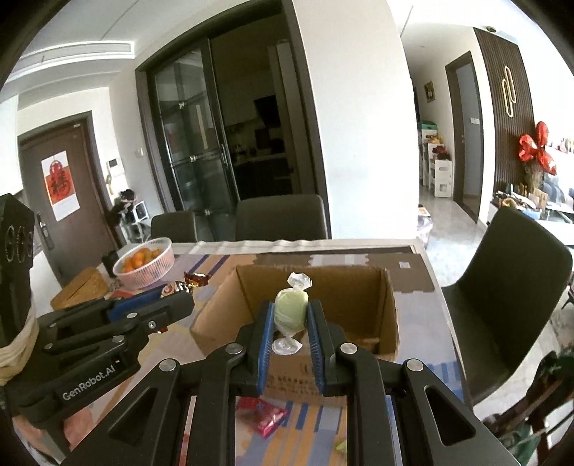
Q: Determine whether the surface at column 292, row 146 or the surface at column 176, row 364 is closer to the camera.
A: The surface at column 176, row 364
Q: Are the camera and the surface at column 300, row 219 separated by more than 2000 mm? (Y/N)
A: N
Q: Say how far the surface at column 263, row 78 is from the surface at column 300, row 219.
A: 1680 mm
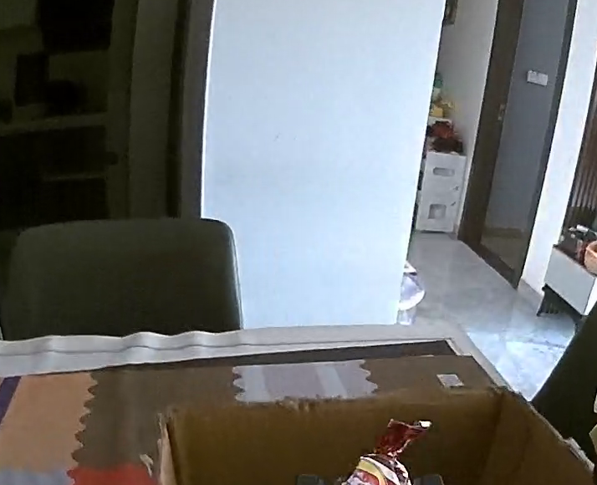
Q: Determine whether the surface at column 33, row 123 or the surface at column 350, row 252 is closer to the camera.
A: The surface at column 350, row 252
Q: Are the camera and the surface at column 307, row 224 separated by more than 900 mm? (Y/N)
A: Y
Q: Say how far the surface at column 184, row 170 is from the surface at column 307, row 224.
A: 372 mm
